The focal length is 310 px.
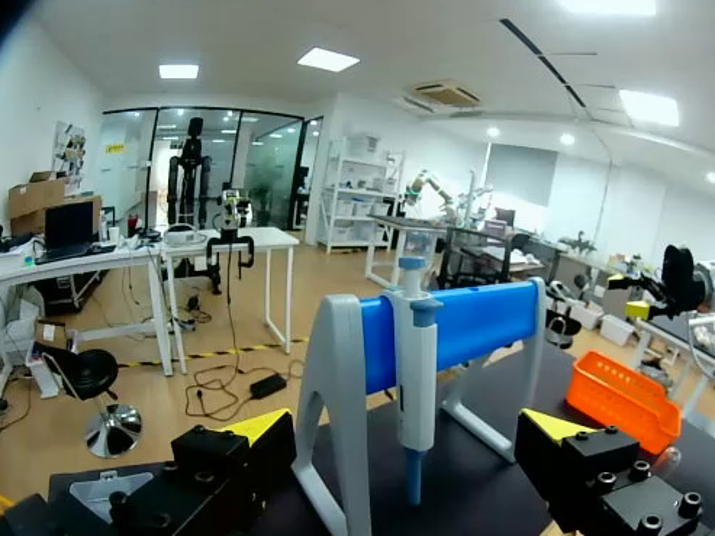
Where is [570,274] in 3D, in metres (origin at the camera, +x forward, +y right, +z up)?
(3.270, 2.707, -0.020)

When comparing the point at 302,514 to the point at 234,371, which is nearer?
the point at 302,514

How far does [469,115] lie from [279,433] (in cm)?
508.0

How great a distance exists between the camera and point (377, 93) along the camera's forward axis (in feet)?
13.903

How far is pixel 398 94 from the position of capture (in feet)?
13.573

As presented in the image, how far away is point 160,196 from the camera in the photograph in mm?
4493

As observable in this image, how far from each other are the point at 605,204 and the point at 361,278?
4145 mm

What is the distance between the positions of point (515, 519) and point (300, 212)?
5.925m

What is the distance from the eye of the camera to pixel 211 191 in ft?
16.226

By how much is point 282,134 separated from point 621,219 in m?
6.045

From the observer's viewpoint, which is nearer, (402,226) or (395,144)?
(402,226)

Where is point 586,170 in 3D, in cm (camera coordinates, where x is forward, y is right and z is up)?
(405.8, 383.6, 185.0)

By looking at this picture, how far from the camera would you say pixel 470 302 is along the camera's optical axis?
0.881ft

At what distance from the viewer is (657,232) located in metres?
2.981

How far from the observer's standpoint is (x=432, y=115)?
4.755 metres

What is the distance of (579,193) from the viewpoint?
4225 mm

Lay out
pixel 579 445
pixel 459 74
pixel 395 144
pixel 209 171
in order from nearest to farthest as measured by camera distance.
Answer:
pixel 579 445, pixel 209 171, pixel 459 74, pixel 395 144

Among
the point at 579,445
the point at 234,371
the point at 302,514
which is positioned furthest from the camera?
the point at 234,371

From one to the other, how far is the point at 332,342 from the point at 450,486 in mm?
303

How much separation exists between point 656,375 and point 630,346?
145.3 cm

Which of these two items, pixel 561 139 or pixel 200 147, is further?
pixel 561 139

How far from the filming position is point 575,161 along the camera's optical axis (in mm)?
4234

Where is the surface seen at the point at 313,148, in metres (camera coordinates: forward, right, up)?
(5.464, -0.865, 2.248)
